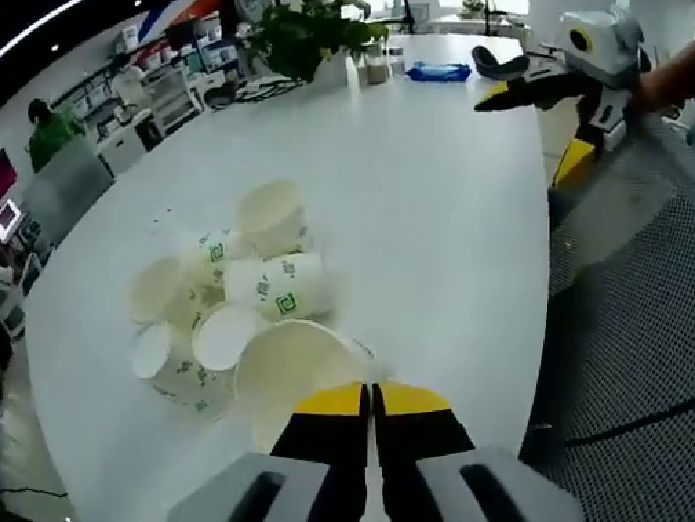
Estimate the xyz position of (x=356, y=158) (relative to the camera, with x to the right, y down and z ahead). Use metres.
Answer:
(0.013, -0.159, 0.432)

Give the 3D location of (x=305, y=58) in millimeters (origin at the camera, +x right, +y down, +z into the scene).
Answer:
(-121, -527, 629)

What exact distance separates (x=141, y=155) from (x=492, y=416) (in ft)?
9.947

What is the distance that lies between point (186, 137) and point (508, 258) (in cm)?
96.8

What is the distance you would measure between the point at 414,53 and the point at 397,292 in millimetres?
1135

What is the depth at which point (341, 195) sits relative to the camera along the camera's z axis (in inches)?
14.75

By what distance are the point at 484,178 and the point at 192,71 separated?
13.730 feet

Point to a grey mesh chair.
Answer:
(657, 356)

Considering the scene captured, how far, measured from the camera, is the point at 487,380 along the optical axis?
7.44 inches

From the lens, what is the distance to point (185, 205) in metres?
0.469

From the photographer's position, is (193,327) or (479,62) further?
(479,62)

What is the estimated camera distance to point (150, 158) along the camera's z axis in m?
0.789

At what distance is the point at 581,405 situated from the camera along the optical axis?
15.0 cm

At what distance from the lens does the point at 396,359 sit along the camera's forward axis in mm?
220

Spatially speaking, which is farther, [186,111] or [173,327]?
[186,111]

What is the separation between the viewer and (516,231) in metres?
0.273

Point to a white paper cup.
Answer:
(294,376)

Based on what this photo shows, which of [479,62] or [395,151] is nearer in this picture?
[395,151]

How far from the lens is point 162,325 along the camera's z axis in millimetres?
191

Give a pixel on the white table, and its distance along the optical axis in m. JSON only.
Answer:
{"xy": [429, 232], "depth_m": 0.300}
